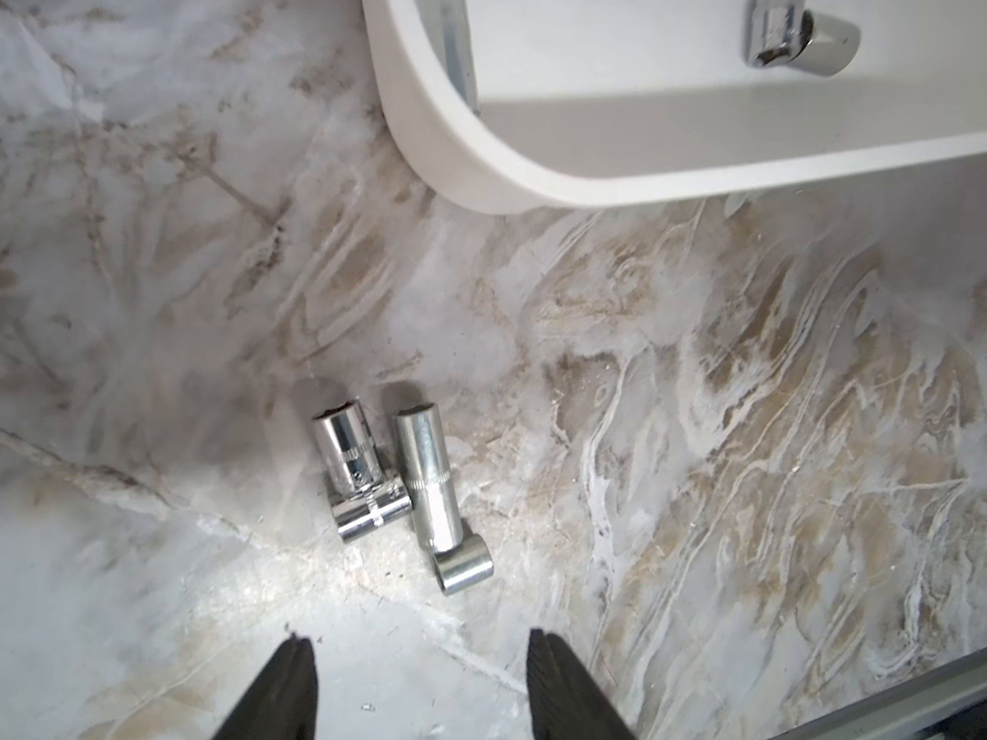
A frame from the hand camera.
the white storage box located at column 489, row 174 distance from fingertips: 98 mm.
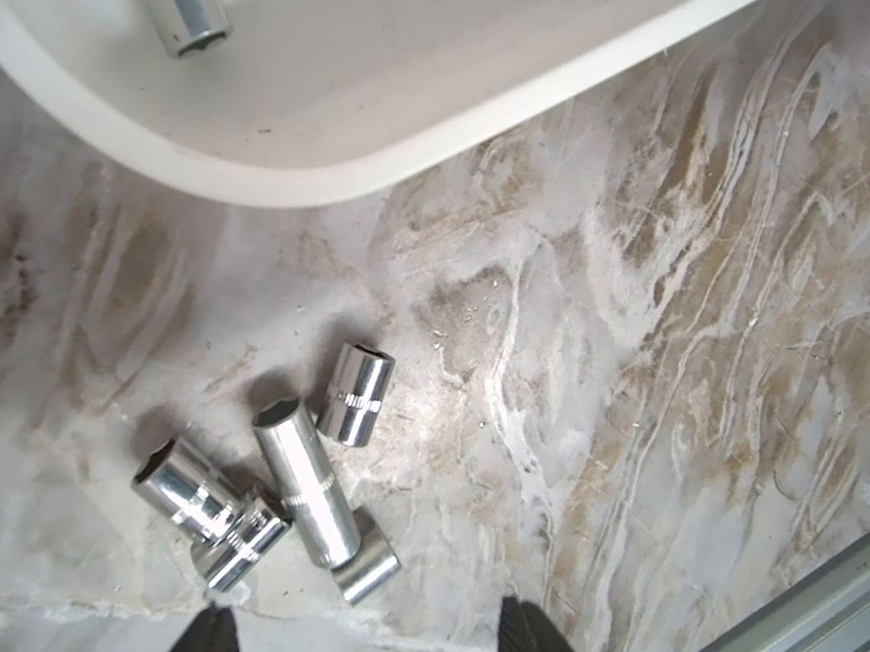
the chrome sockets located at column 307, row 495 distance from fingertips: 63 mm.
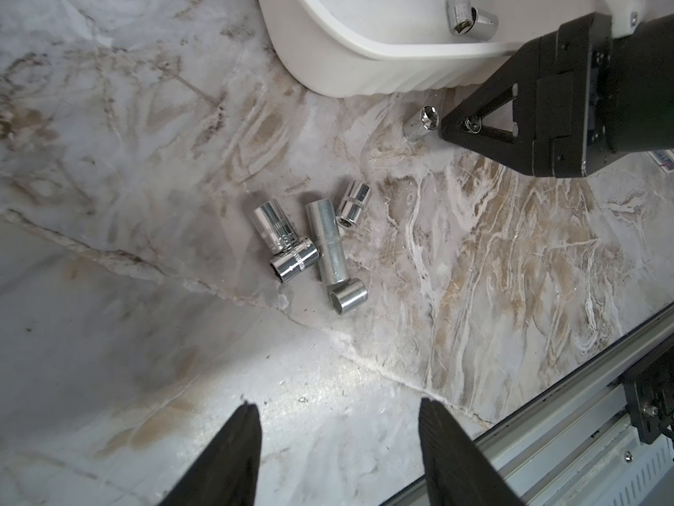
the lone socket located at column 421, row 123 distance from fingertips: 183 mm.
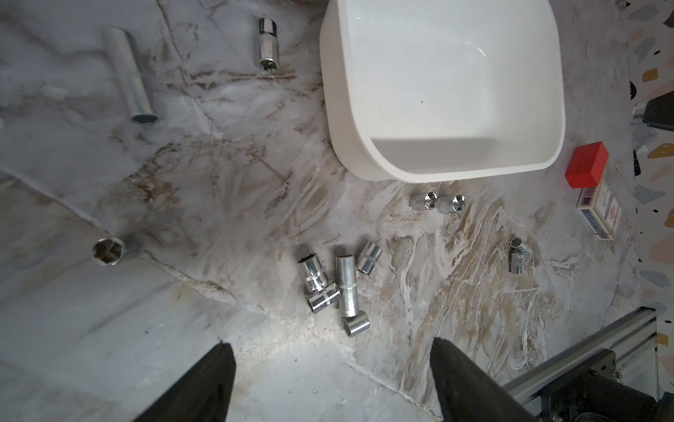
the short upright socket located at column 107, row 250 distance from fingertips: 134 mm.
